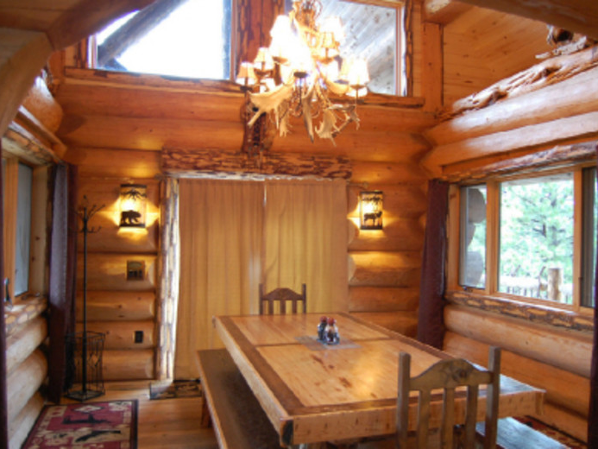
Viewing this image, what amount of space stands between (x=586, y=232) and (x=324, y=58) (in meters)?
2.55

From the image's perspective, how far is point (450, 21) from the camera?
20.1ft

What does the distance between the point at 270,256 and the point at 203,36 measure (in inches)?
98.4

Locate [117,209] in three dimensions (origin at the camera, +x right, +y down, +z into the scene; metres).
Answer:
(-1.89, -0.16, 5.51)

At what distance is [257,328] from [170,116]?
2.61 meters

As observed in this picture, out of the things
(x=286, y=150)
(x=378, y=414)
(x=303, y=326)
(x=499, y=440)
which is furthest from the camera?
(x=286, y=150)

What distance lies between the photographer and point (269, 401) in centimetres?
245

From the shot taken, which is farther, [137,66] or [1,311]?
[137,66]

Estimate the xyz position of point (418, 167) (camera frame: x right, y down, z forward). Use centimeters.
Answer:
(146, -70, 634)

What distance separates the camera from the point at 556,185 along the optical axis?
14.9 feet

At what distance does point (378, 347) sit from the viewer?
11.3 ft

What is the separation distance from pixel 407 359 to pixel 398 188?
4309 mm

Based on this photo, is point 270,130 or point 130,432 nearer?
point 130,432

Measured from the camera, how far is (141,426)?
4337mm

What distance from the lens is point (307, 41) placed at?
3330 mm

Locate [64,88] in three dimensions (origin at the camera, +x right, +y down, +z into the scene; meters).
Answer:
(-2.28, -1.32, 5.15)

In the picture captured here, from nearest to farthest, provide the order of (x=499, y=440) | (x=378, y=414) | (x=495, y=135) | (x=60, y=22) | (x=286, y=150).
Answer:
1. (x=60, y=22)
2. (x=378, y=414)
3. (x=499, y=440)
4. (x=495, y=135)
5. (x=286, y=150)

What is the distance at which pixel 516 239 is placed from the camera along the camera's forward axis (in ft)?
16.3

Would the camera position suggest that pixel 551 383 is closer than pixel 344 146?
Yes

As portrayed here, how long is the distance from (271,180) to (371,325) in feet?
7.50

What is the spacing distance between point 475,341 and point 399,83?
10.1ft

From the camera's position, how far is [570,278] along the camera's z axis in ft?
14.0

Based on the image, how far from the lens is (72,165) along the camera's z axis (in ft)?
16.7
